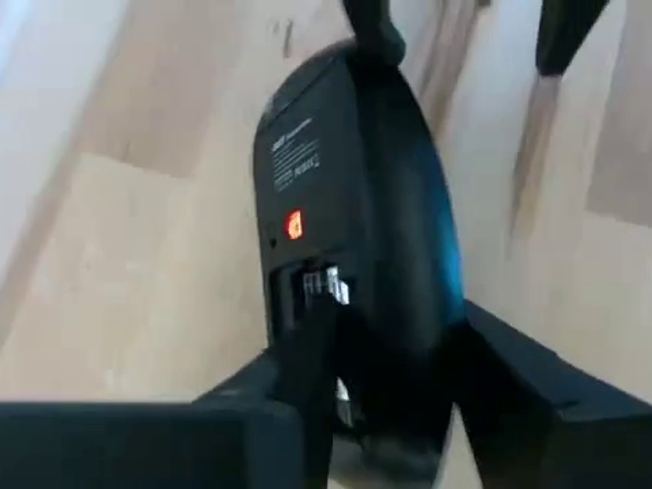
Q: Range to the red light at <292, 224>?
A: Around 0.108 metres
Q: Which of these two is further from the camera: the black computer mouse at <351, 231>, the spot at pixel <640, 341>?
A: The spot at pixel <640, 341>
Q: What's the depth to the flat underside at <303, 190>?
A: Around 0.105 metres
Q: Compute the depth of the spot at pixel <336, 127> in camera coordinates.
A: Around 0.097 metres
Q: Compute the depth of the spot at pixel <135, 42> in camera coordinates.
A: Around 0.156 metres
Q: Find the depth of the spot at pixel <366, 310>.
A: Around 0.085 metres
Q: is the spot at pixel <611, 302> behind the spot at pixel <440, 290> depth-wise
A: Yes
Q: What's the distance between the black computer mouse at <351, 231> and the spot at pixel <135, 42>?
A: Around 0.119 metres
